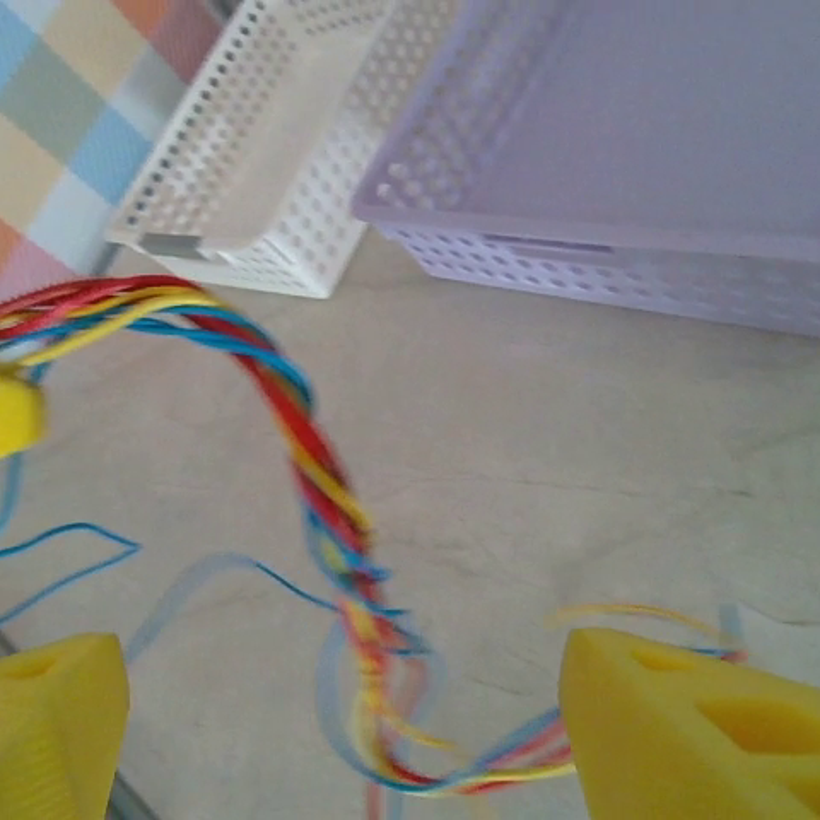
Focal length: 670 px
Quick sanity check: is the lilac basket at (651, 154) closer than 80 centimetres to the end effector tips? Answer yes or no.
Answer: yes
